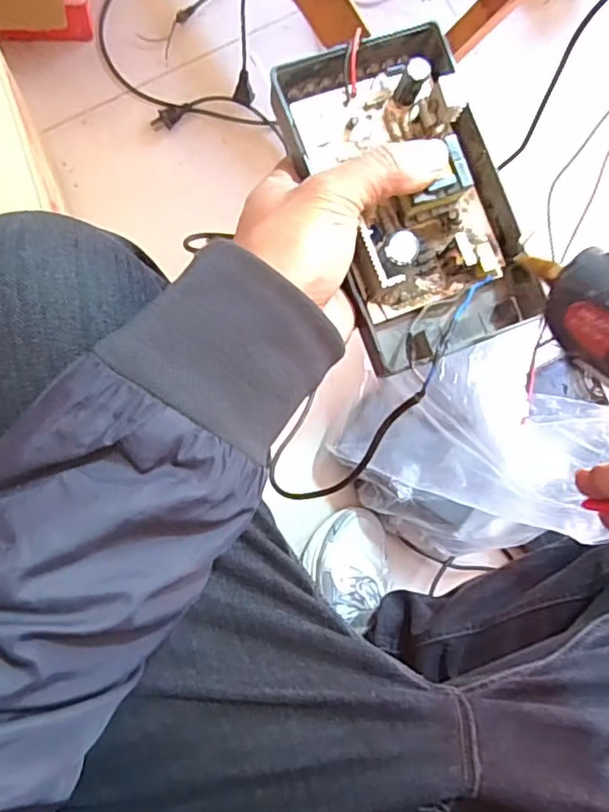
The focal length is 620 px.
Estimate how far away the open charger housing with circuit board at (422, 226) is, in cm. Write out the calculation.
Edge pixels: (346, 44), (464, 347)
True size ≈ 16.9 cm
Size in the image = √((464 - 346)² + (347 - 44)²) = 325 px
Distance from the camera = focal length · true size / size in the image = 620 · 16.9 / 325 = 32.2 cm
